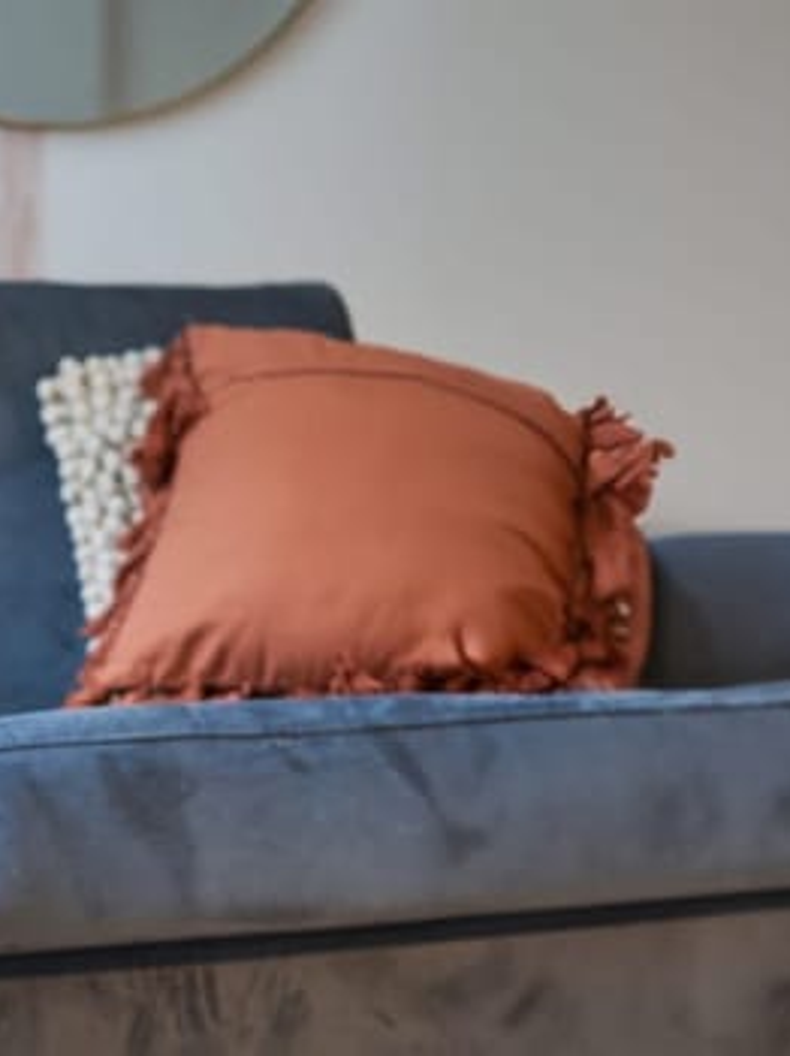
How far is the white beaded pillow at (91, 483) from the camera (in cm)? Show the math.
Endpoints: (123, 350), (88, 621)
Physical size ≈ 24.8 cm
Size in the image = √((123 − 88)² + (621 − 350)²) = 273 px
Focal length ≈ 2590 px
Depth = focal length × physical size ÷ size in the image = 2590 × 24.8 ÷ 273 = 235.3 cm
